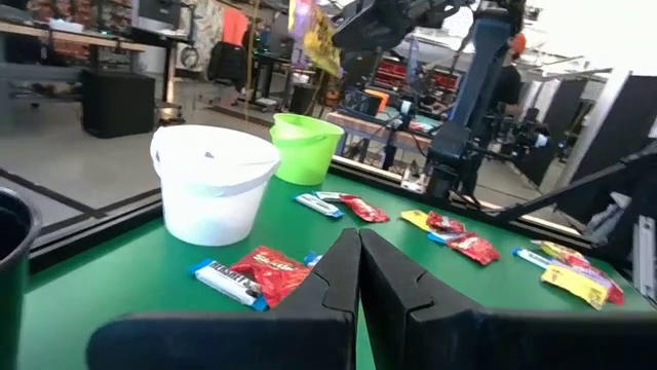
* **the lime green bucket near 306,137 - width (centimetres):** 11.9
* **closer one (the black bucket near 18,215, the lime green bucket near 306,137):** black bucket
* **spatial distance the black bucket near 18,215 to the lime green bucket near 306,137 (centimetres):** 46.3
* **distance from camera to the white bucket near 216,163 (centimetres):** 35.3
